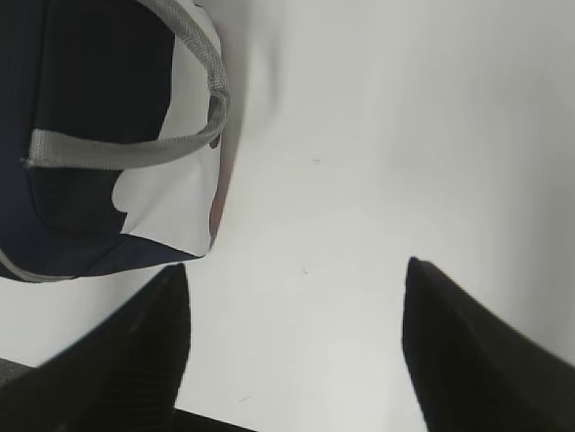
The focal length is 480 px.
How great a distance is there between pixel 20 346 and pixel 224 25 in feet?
1.244

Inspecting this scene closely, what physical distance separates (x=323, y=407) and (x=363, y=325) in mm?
76

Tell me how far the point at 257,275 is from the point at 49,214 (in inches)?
7.60

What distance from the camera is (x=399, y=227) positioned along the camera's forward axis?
1.300 feet

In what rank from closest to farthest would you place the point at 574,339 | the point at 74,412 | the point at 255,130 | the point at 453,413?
1. the point at 74,412
2. the point at 453,413
3. the point at 574,339
4. the point at 255,130

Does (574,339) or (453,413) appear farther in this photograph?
(574,339)

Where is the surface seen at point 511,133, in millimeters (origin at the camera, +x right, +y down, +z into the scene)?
(176, -65, 372)

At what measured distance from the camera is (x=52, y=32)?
0.255 metres

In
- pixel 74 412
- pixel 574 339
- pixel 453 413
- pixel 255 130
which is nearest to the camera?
pixel 74 412

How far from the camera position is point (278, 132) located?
1.415 ft

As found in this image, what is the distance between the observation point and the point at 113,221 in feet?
1.107

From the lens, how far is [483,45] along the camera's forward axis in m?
0.380

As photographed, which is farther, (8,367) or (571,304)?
(8,367)

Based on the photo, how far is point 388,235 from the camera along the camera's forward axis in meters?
0.398

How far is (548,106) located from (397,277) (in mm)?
177

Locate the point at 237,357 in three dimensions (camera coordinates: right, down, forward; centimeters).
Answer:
(-4.5, 12.5, 43.4)

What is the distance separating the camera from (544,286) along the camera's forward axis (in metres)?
0.363

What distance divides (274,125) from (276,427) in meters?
0.262

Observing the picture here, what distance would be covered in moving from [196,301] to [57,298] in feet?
0.499

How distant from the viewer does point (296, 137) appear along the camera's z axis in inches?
16.77

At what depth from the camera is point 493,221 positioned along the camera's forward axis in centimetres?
37.4

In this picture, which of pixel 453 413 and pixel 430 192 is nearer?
pixel 453 413

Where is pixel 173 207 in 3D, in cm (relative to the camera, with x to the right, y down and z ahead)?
(-8.9, -0.7, 37.8)
